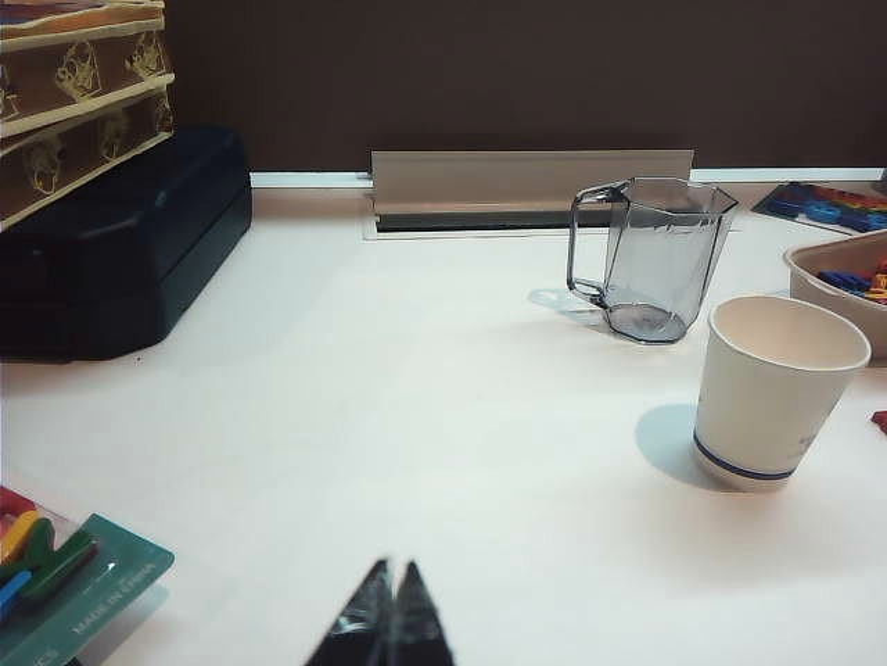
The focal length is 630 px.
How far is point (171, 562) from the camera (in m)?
0.253
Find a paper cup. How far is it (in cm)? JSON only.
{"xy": [775, 396], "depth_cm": 29.5}
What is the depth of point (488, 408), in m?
0.387
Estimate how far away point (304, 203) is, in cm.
68.6
